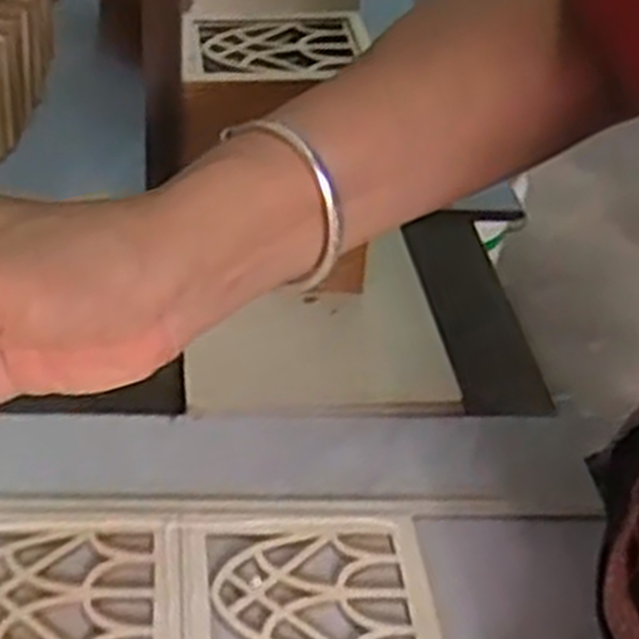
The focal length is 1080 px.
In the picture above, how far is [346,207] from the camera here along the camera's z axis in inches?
13.83

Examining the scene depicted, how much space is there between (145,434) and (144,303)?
0.139 m

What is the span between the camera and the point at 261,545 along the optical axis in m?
0.405

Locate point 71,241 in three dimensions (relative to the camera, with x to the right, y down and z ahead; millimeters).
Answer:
(-69, -22, 295)

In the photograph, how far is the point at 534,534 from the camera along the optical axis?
1.407ft

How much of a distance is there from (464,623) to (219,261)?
16.1cm

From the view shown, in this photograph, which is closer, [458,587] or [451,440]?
[458,587]

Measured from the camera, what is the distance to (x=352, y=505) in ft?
1.397

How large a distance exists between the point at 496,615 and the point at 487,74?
0.620 feet

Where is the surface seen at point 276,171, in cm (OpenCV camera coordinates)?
(-1.4, -4.6, 33.3)

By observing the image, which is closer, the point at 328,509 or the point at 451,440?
the point at 328,509

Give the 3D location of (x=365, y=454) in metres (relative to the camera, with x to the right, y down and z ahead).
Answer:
(0.018, 0.054, 0.454)

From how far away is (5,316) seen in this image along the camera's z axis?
0.920 ft

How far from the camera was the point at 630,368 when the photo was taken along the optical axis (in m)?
1.630

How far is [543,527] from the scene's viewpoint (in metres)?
0.431

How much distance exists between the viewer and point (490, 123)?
363mm

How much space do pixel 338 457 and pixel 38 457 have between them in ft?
0.393

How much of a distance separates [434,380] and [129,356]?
19.3cm

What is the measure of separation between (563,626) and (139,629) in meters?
0.147

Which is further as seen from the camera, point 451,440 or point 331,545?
point 451,440

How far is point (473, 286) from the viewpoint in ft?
1.812
